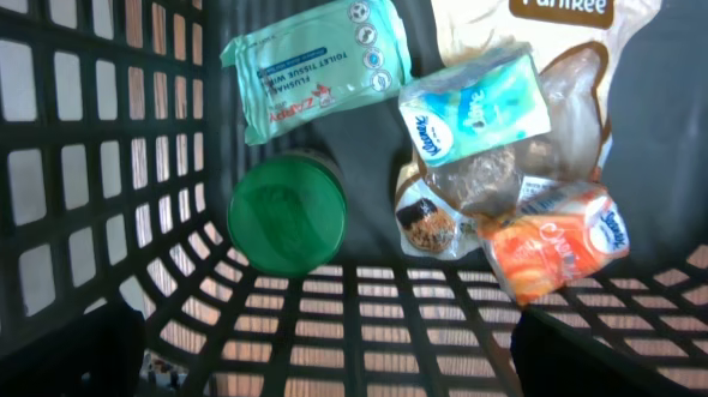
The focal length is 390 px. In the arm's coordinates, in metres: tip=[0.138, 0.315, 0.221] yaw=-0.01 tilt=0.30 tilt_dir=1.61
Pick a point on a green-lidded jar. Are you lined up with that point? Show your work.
Green-lidded jar: pixel (288, 210)
Where the gripper would land: (326, 217)
Error right in the image ≈ -0.021 m
Error up in the image ≈ 0.004 m
Image right, in the arm's axes = (cos(yaw), sin(yaw)) = (cos(-0.01), sin(-0.01)) = (1.000, -0.010)
Image up, in the arm's axes = (-sin(yaw), cos(yaw)) = (0.010, 1.000)
Move = error right * image right + error up * image up = -0.021 * (1.000, -0.010) + 0.004 * (0.010, 1.000) = (-0.021, 0.004) m
New position = tip + move = (0.138, 0.315) + (-0.021, 0.004) = (0.117, 0.319) m
Distance to move = sqrt((-0.021)^2 + 0.004^2) = 0.021 m
Lined up (within 0.02 m)? 0.021 >= 0.02, so no
